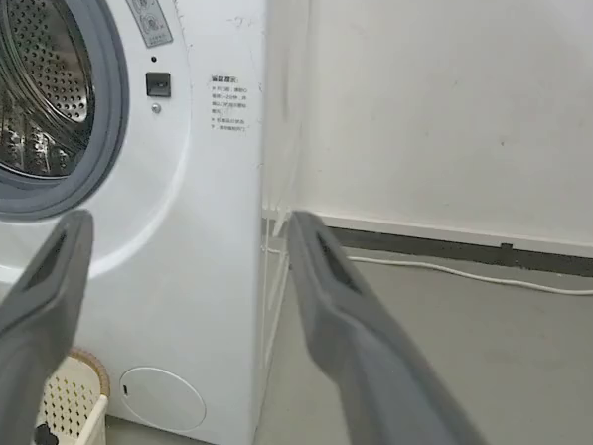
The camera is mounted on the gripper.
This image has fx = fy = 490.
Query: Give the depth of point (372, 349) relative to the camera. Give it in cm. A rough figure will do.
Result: 8 centimeters
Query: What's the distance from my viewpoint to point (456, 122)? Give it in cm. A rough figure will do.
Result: 93 centimeters
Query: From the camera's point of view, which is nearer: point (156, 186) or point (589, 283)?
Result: point (156, 186)
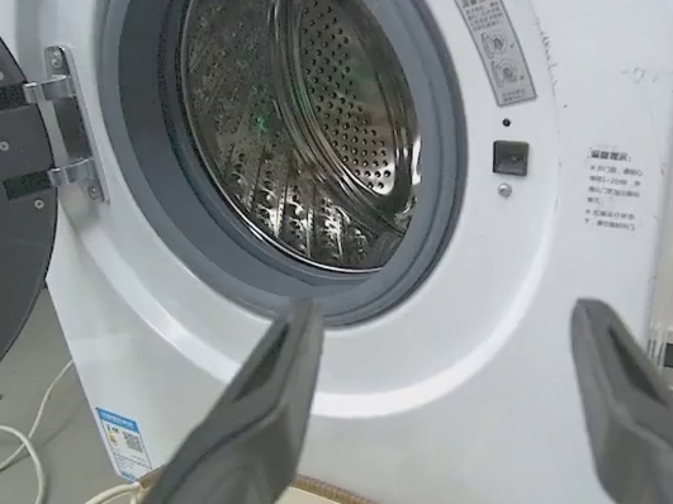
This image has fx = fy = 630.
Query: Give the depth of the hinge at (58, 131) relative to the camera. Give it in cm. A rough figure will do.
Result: 61 centimeters
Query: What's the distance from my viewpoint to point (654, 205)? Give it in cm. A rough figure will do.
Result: 33 centimeters
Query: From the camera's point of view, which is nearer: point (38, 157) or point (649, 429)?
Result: point (649, 429)
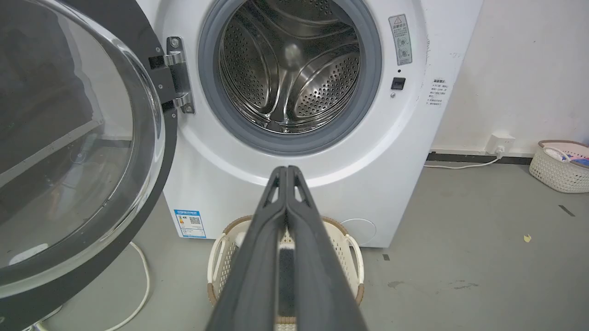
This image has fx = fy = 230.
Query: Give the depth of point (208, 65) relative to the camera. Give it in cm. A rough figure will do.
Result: 41 centimeters
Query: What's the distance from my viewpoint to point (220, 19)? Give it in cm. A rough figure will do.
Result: 37 centimeters
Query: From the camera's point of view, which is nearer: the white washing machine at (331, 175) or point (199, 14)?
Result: point (199, 14)
